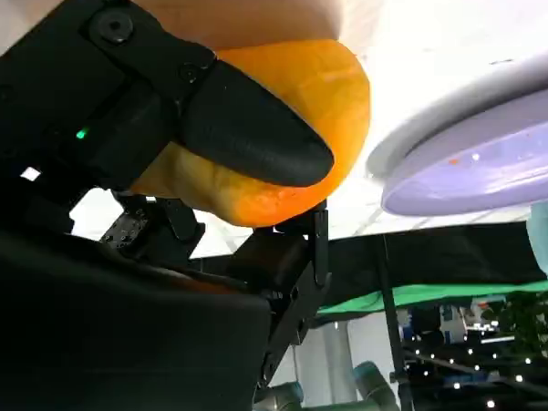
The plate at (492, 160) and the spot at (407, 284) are 64.6 cm apart.
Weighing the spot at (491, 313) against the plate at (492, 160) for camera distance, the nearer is the plate at (492, 160).
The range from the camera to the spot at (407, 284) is 85.7 cm.
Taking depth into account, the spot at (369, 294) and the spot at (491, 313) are 362.3 cm apart.
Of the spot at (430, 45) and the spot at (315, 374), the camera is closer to the spot at (430, 45).
